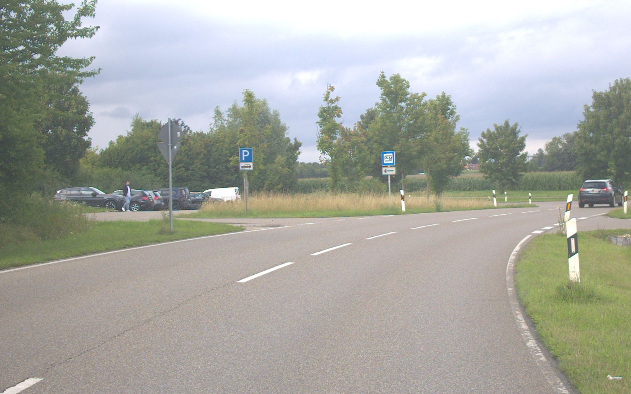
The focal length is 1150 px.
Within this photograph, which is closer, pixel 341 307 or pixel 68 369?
pixel 68 369

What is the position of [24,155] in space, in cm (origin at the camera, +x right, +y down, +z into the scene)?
(-745, -105, 2936)

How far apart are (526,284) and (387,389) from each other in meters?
8.39

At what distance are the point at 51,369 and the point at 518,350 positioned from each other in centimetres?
418

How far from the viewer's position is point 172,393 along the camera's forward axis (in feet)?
26.8

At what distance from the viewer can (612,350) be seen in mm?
10061

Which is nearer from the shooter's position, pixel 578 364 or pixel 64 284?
pixel 578 364

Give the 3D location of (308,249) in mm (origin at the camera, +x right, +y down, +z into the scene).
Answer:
(-153, 1077, 23652)

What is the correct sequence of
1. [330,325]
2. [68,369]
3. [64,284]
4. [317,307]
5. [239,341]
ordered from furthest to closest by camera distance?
[64,284] → [317,307] → [330,325] → [239,341] → [68,369]

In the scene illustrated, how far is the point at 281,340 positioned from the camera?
35.3 ft

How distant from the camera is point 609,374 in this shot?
28.7 feet

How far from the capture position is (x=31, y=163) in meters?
30.0

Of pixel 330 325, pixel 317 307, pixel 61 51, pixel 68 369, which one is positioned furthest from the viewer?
pixel 61 51

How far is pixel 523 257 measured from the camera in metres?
22.4

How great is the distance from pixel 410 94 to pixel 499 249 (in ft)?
129

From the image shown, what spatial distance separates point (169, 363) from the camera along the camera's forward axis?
945 centimetres

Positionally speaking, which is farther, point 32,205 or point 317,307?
point 32,205

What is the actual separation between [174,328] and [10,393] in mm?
3616

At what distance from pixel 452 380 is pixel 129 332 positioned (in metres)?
3.67

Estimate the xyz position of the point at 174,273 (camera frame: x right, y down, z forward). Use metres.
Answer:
(-2.19, 1.17, 17.75)

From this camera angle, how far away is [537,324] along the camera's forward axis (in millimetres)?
12298

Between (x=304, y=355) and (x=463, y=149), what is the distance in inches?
2685

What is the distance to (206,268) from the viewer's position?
18.4 m
